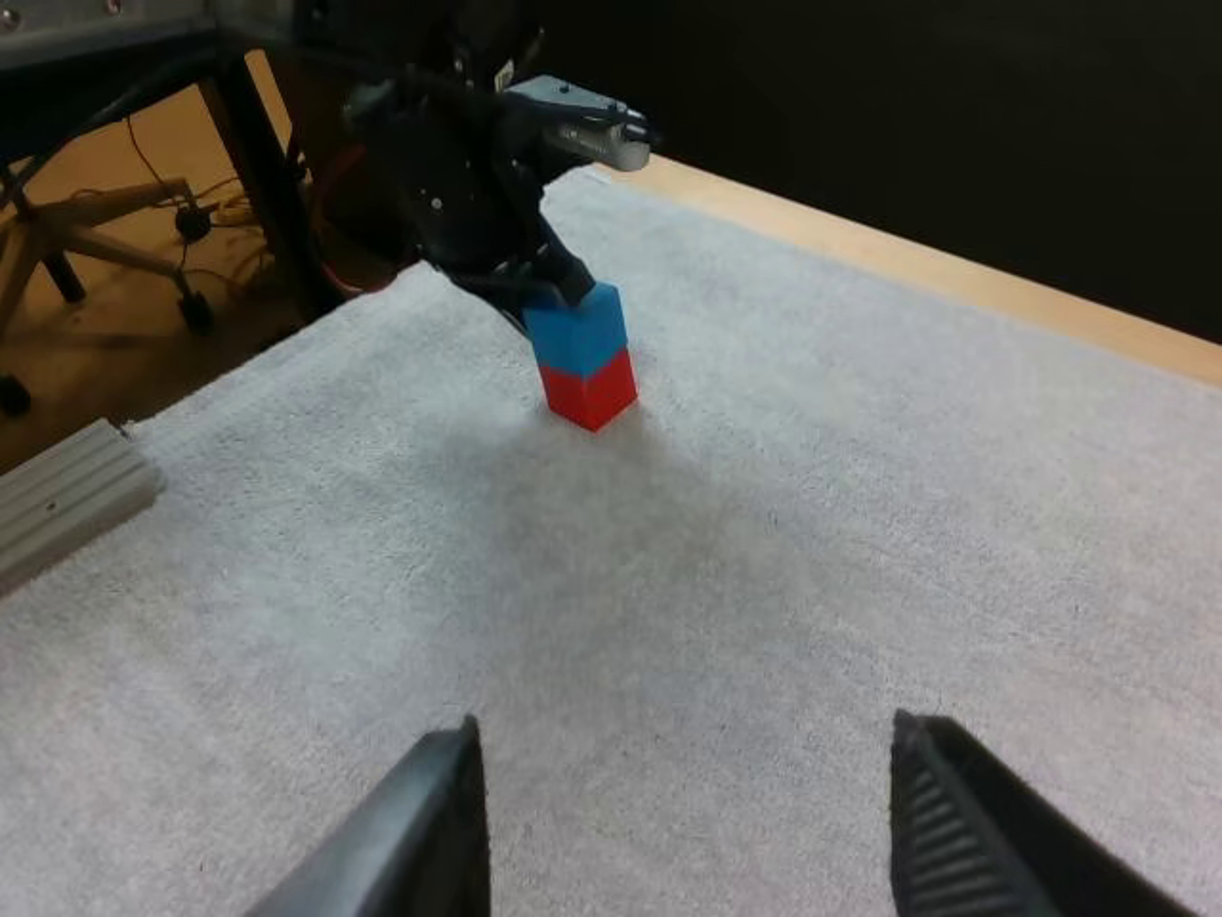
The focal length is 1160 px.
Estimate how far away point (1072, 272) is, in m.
0.937
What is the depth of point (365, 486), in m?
0.668
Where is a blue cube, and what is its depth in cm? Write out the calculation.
Location: (577, 331)
Edge pixels: (535, 351), (623, 319)
Span in the image = sqrt((623 - 535)**2 + (351 - 319)**2) = 94 px
Actual span ~ 5.3 cm
Depth = focal length * actual span / span in the image = 1160 * 5.3 / 94 = 65.4 cm
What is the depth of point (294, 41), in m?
0.517
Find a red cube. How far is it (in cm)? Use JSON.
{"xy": [589, 388], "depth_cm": 65.7}
